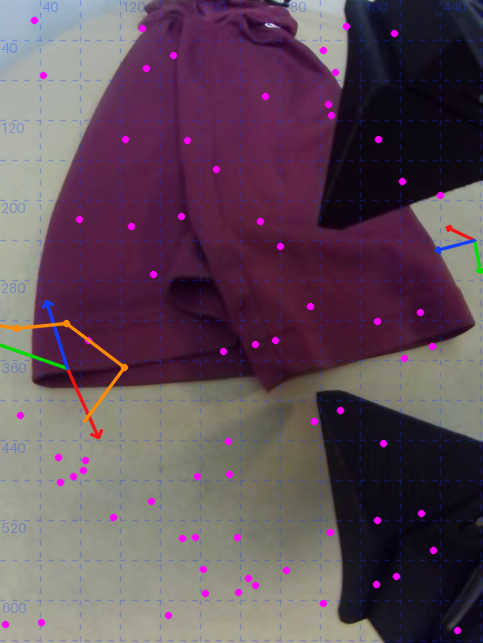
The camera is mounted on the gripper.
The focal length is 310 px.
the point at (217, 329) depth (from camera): 128 millimeters
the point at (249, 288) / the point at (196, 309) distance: 25 millimeters
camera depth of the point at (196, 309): 128 millimeters
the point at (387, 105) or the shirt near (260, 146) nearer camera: the point at (387, 105)
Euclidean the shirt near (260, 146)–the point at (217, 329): 116 millimeters
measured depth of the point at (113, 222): 139 millimeters
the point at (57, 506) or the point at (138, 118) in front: the point at (57, 506)
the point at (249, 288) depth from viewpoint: 133 millimeters
